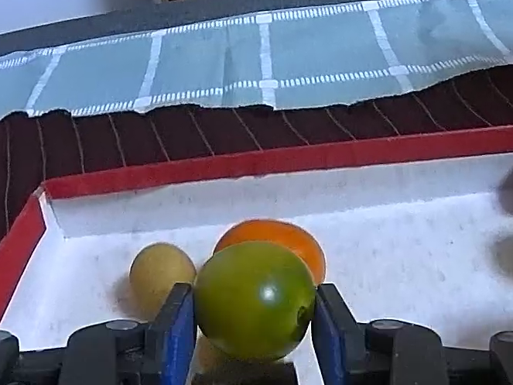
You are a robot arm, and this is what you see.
1. Looking at this photo, what's the depth of the green tomato at (252, 291)?
a. 138 millimetres
b. 281 millimetres
c. 572 millimetres
a
2. Is the green tomato at (252, 291) small enough across to fit a 20 millimetres opening?
a. No
b. Yes
a
